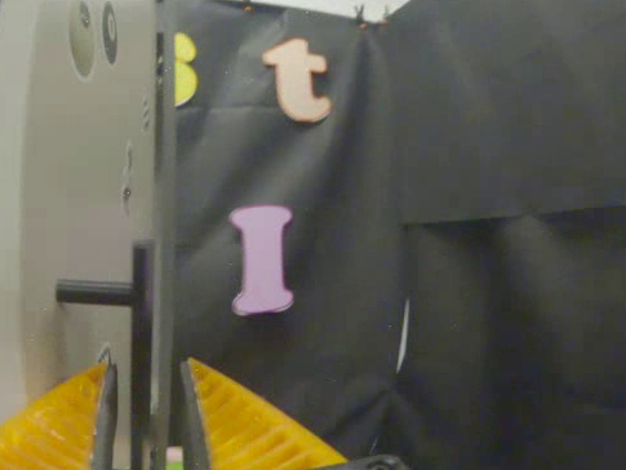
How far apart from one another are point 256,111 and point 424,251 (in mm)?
632

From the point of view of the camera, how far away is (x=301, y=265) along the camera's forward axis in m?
1.091

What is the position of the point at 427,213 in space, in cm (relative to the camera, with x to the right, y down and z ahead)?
(32.3, -5.7, 111.0)

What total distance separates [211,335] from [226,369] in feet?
0.404

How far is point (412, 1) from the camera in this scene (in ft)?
3.363

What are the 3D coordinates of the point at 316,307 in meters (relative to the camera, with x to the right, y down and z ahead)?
(0.020, 0.221, 1.112)

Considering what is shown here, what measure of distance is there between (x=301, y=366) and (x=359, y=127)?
0.766 metres

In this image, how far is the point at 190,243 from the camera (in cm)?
98.7

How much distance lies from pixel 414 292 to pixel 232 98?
789mm

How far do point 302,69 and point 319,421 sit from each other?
1147 millimetres

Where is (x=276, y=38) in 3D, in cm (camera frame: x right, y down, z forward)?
(-5.9, -63.3, 106.9)

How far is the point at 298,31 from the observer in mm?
1092

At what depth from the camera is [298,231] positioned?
1.087m

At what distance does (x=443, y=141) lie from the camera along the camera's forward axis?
104.6 cm

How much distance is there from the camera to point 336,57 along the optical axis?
113.1 centimetres

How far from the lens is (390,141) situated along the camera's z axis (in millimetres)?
1183

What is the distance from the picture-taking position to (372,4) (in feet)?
4.011

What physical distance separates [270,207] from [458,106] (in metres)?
0.584
